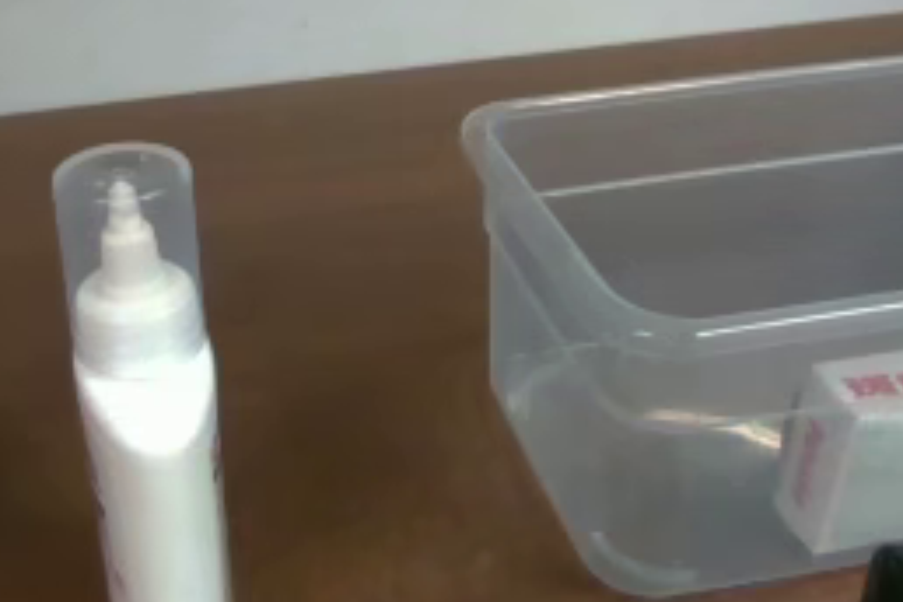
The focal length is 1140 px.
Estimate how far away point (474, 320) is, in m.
0.438
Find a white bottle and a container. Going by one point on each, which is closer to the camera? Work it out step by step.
White bottle: pixel (141, 330), depth ≈ 23.9 cm
Container: pixel (771, 225), depth ≈ 40.1 cm
Comparison: 23.9 < 40.1
Closer: white bottle
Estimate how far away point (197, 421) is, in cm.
24.6
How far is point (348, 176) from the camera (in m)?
0.544
